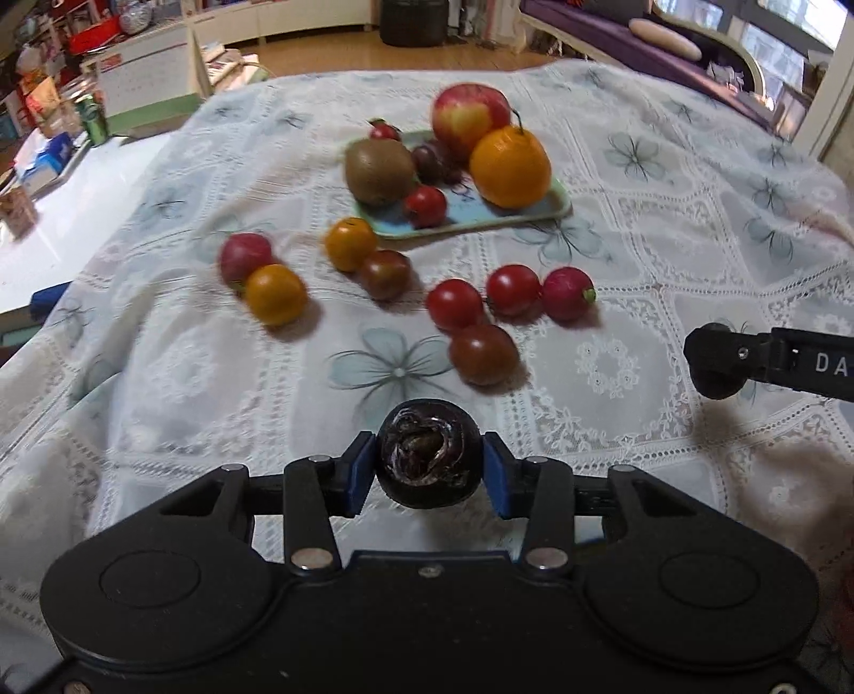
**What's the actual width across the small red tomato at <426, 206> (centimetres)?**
3.3 cm

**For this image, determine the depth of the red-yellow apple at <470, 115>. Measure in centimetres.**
30.3 cm

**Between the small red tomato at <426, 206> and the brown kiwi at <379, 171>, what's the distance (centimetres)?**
4.8 cm

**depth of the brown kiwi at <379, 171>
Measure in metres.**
0.288 m

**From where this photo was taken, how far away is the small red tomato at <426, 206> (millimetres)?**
287 mm

